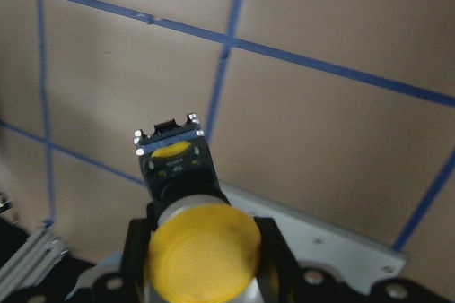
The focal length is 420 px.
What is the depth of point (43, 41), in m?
0.550
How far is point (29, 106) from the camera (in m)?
0.626
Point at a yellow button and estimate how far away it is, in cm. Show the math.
Position in the image: (203, 258)
Opposite edges: (148, 256), (259, 256)
Span in the image = 259 − 148 = 111 px
Physical span ≈ 3.7 cm
Distance = focal length × physical span ÷ span in the image = 420 × 3.7 ÷ 111 = 14.0 cm
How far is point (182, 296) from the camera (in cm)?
13.7
